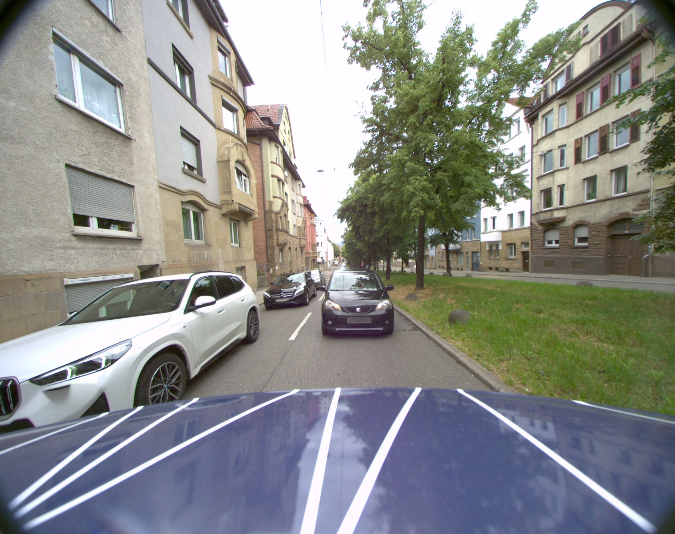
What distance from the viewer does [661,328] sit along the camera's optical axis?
4155mm

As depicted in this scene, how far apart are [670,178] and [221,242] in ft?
51.4

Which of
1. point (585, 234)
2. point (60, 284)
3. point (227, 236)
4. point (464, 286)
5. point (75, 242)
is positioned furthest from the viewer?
point (585, 234)

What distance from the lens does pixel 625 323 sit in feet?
14.6

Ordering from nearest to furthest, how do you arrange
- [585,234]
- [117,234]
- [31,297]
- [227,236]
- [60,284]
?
[31,297]
[60,284]
[117,234]
[227,236]
[585,234]

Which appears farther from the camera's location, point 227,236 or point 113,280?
point 227,236

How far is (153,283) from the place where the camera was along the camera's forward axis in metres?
8.39

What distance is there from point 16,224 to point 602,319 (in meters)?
12.1

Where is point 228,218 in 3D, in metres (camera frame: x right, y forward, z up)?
(-6.43, 13.83, 3.00)

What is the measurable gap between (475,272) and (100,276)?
36.4 meters

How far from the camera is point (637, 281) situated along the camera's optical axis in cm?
1356

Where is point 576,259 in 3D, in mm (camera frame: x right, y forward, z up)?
(18687, 18643, 816)

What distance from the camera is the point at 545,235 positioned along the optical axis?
71.1 feet

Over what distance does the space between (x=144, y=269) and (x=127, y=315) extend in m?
5.10

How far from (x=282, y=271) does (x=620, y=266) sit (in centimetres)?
2644

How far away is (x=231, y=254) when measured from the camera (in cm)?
1404

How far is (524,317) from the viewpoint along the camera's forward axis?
18.1 ft

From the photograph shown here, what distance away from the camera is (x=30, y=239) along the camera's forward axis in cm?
505

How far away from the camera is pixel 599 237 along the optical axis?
17015mm

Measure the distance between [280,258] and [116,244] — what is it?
17.0 m

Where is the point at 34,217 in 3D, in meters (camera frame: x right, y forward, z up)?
(-6.57, 5.12, 1.12)

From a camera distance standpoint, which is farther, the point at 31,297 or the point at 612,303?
the point at 612,303
